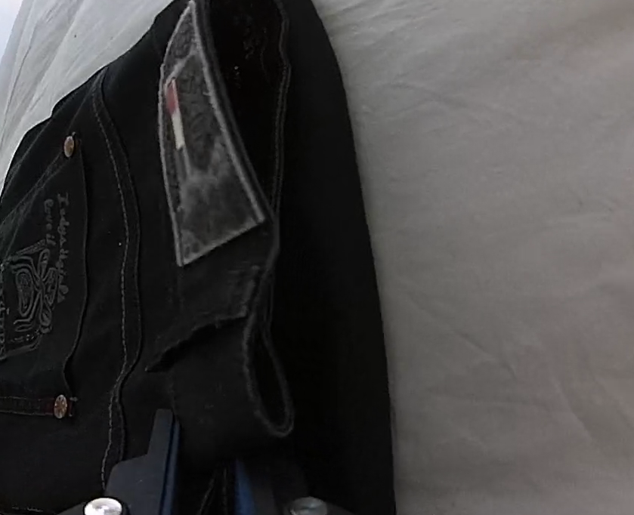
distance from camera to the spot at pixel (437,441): 11.1 cm
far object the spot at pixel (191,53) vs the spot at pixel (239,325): The spot at pixel (191,53)
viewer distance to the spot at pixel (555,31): 11.6 cm
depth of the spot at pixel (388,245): 13.5 cm
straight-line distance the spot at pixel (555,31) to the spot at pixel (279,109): 9.5 cm
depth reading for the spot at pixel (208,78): 12.2 cm
